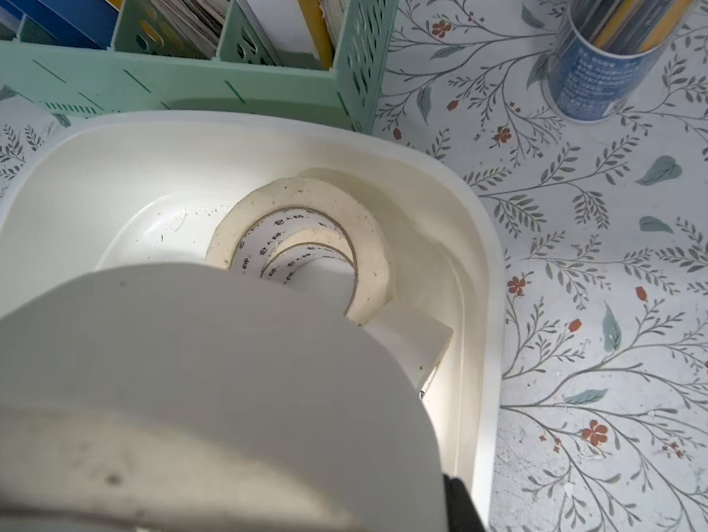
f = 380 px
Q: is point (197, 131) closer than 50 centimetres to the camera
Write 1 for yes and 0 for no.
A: 1
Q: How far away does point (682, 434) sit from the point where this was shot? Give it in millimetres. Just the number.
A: 220
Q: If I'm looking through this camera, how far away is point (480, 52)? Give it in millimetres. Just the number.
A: 316
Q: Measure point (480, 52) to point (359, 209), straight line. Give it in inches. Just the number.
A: 7.5
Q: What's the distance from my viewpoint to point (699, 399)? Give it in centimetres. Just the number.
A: 22.2
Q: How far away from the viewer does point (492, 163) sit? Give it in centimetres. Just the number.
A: 29.3
